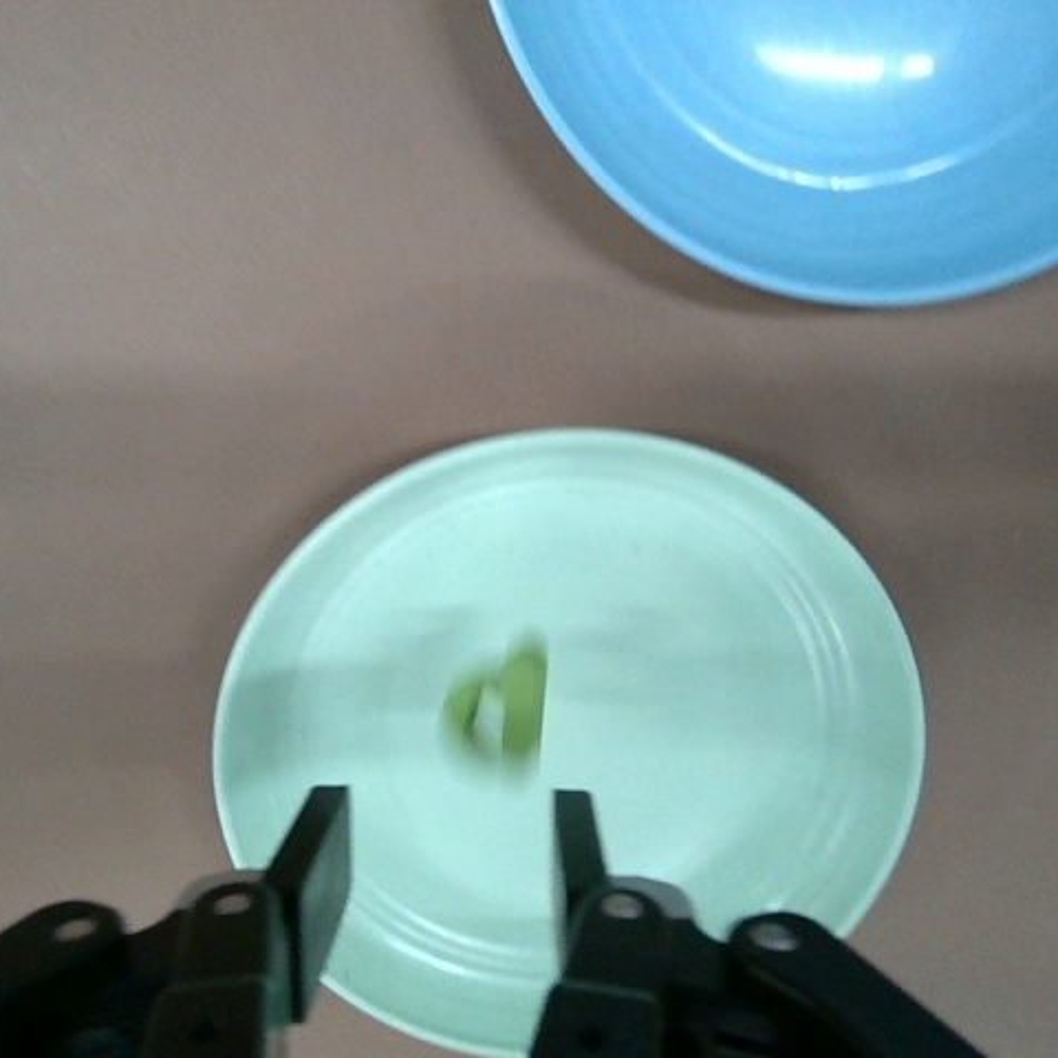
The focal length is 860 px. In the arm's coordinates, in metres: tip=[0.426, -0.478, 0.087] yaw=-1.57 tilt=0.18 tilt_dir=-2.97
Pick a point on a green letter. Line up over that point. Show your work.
Green letter: at (501, 706)
Where the gripper would land: (457, 672)
Error right in the picture ≈ 0.013 m
Error up in the picture ≈ -0.011 m
Picture right, in the arm's axes = (cos(yaw), sin(yaw)) = (cos(-1.57), sin(-1.57)) = (0.001, -1.000)
Picture up, in the arm's axes = (-sin(yaw), cos(yaw)) = (1.000, 0.001)
Move = error right × picture right + error up × picture up = 0.013 × (0.001, -1.000) + (-0.011) × (1.000, 0.001) = (-0.011, -0.013) m
New position = tip + move = (0.426, -0.478) + (-0.011, -0.013) = (0.415, -0.491) m
Distance to move = √((-0.011)² + (-0.013)²) = 0.017 m
Lined up before the move (within 0.02 m)? 0.017 < 0.02, so yes
